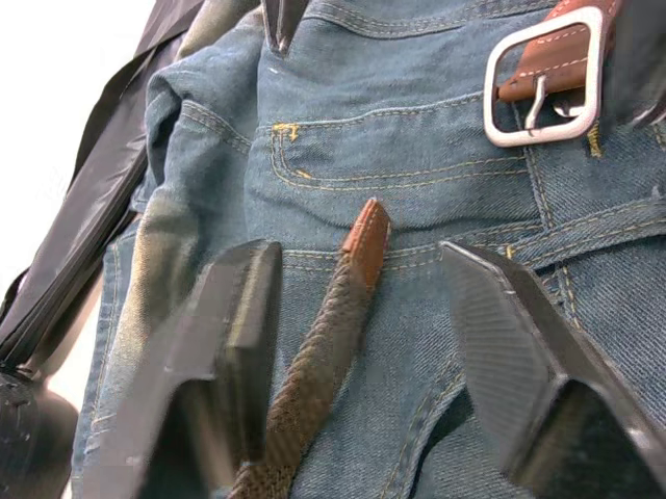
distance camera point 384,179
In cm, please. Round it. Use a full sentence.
Measured from the camera, point 384,179 is 16 cm away.

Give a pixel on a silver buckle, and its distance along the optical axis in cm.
541,77, 13 cm

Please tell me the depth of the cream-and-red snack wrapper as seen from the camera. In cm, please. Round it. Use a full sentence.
There isn't a cream-and-red snack wrapper in this view.

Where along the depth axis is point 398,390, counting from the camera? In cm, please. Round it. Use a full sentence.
The photo places point 398,390 at a depth of 13 cm.

